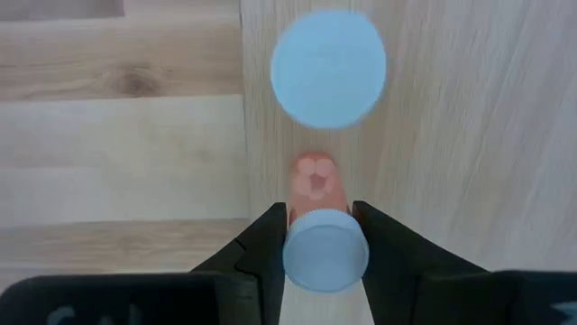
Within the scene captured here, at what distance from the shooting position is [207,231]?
8.36 inches

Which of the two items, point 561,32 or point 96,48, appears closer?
point 561,32

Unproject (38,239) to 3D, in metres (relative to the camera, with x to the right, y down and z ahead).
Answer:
(-0.191, 0.056, 0.218)

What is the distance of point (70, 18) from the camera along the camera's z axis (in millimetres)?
157

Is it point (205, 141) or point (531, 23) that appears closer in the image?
point (531, 23)

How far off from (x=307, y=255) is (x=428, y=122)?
8.6 centimetres

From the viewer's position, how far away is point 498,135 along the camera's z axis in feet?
0.430

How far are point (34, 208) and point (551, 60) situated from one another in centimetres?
31.2

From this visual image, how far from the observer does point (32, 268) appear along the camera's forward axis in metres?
0.230

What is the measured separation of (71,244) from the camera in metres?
0.219

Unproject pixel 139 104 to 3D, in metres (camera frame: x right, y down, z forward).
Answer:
(-0.092, -0.037, 0.175)

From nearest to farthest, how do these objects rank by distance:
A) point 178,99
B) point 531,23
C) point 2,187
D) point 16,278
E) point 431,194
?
point 531,23 → point 431,194 → point 178,99 → point 2,187 → point 16,278

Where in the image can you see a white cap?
[325,253]

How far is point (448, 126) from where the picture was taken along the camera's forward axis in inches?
5.11

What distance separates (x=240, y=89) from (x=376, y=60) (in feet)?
0.400

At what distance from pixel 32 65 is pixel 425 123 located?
21.7 cm

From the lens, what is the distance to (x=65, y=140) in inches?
7.30

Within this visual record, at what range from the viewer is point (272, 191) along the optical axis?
0.475 feet
